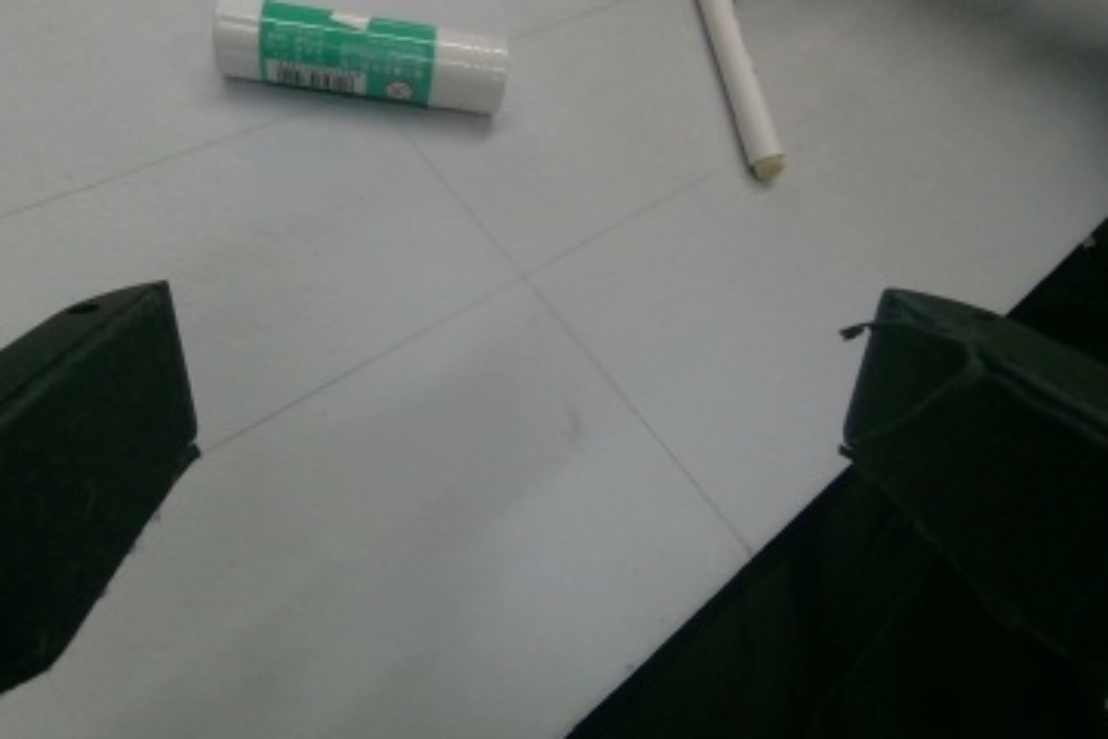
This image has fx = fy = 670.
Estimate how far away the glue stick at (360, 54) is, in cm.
21.6
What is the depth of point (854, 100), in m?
0.291
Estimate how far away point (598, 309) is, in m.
0.211
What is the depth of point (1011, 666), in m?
0.190
